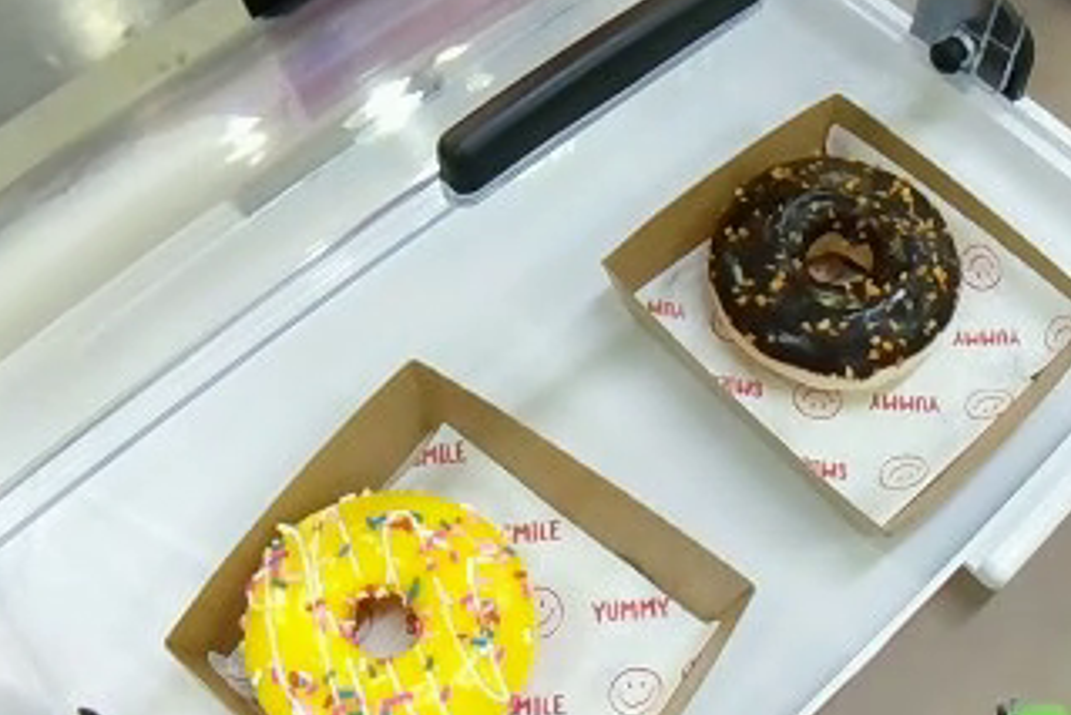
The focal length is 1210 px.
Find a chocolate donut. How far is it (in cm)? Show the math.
Location: (834, 253)
Endpoints: (710, 270), (958, 270)
Apparent span = 958 - 710 = 248 px
Physical span ≈ 9.2 cm
Depth = focal length * physical span / apparent span = 1210 * 9.2 / 248 = 44.9 cm
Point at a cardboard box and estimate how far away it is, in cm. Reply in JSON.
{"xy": [421, 401], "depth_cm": 41.3}
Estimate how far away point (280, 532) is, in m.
0.38
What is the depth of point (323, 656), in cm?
35.9
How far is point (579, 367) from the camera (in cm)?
44.5
